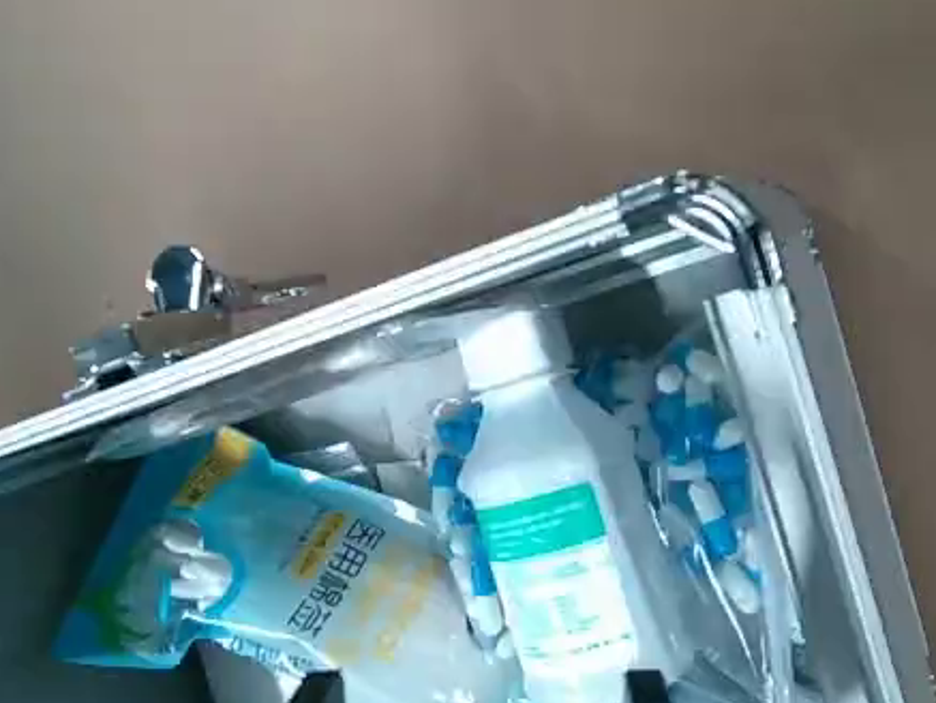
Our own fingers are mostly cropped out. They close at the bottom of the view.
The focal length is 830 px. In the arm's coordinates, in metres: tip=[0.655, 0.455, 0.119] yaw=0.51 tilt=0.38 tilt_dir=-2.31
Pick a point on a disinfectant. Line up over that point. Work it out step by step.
Disinfectant: at (542, 539)
Where the gripper would land: (570, 593)
Offset right in the image: about -0.007 m
Offset up in the image: about 0.012 m
Image right, in the arm's axes = (cos(yaw), sin(yaw)) = (cos(0.51), sin(0.51)) = (0.873, 0.488)
Image up, in the arm's axes = (-sin(yaw), cos(yaw)) = (-0.488, 0.873)
Move = offset right * image right + offset up * image up = -0.007 * (0.873, 0.488) + 0.012 * (-0.488, 0.873) = (-0.012, 0.007) m
New position = tip + move = (0.655, 0.455) + (-0.012, 0.007) = (0.643, 0.462) m
Distance to move = sqrt((-0.012)^2 + 0.007^2) = 0.014 m
Lined up before the move (within 0.02 m)? 0.014 < 0.02, so yes
